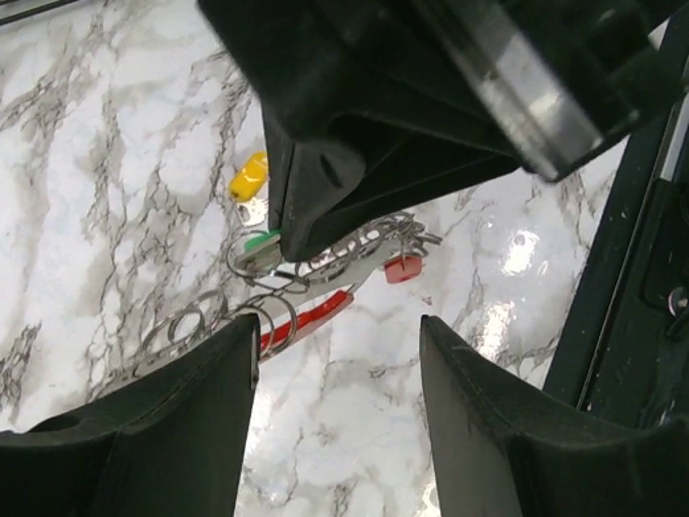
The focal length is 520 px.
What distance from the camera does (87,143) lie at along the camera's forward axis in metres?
0.43

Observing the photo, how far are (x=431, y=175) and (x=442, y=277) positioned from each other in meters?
0.29

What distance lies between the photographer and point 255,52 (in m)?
0.06

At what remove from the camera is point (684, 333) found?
1.329 feet

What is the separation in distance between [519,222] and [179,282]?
0.28m

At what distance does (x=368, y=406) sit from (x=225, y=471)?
0.29 metres

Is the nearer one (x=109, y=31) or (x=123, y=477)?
(x=123, y=477)

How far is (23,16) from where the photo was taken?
44.8cm

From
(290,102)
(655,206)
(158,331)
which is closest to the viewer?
(290,102)

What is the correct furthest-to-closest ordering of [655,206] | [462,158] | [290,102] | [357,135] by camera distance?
[655,206] → [462,158] → [357,135] → [290,102]

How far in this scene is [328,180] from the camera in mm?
104

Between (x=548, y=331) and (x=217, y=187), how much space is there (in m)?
0.29

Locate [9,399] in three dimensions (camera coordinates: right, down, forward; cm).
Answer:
(-25.0, 10.6, 39.0)

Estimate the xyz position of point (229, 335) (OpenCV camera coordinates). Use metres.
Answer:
(-0.028, 0.019, 0.127)

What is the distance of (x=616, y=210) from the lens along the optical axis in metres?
0.43

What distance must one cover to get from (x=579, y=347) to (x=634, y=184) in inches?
5.93

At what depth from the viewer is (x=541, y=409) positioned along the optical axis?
0.08m

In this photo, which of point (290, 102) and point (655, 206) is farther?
point (655, 206)

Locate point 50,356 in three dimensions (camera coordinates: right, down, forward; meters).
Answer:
(-0.223, 0.074, 0.397)

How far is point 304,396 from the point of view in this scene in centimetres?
39.3

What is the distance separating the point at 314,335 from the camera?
1.323 feet

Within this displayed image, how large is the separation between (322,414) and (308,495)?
5.8 centimetres
